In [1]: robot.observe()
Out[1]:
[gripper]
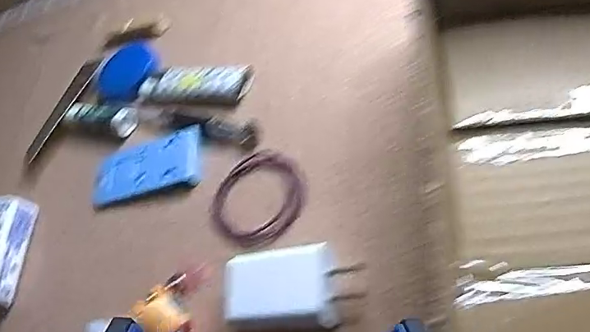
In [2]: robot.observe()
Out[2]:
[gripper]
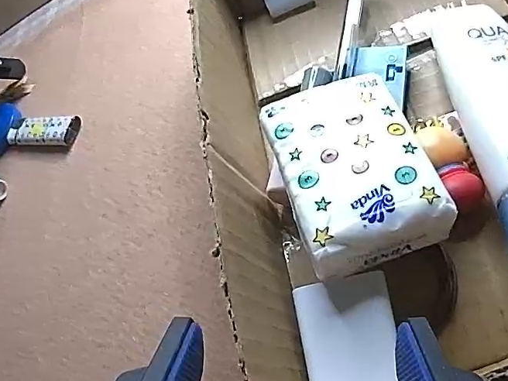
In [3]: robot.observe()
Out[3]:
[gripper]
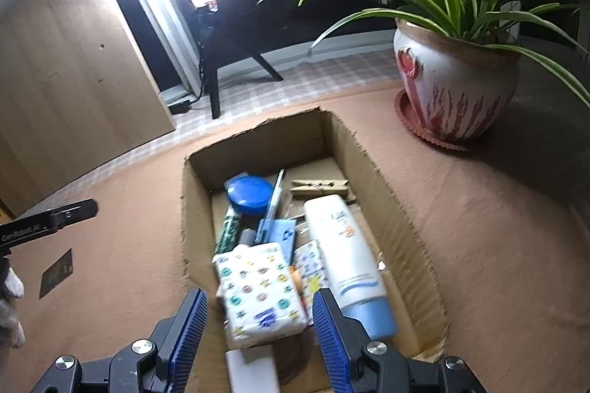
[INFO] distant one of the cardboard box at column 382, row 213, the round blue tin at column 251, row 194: The round blue tin.
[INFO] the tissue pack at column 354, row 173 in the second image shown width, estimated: 5.4 cm.
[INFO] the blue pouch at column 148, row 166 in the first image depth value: 31.9 cm.
